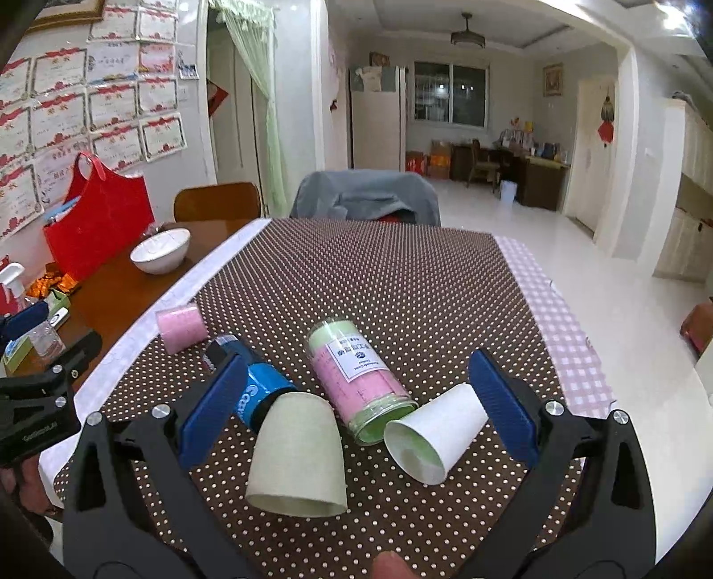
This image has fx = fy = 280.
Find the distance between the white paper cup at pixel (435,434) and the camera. ~18.0 centimetres.
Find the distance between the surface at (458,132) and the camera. ~419.7 centimetres.
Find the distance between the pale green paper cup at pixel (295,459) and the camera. ~16.3 centimetres.
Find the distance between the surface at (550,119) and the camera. ~303.7 centimetres.
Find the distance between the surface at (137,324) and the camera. ~37.1 centimetres.
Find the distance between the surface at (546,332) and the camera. ~35.0 centimetres.
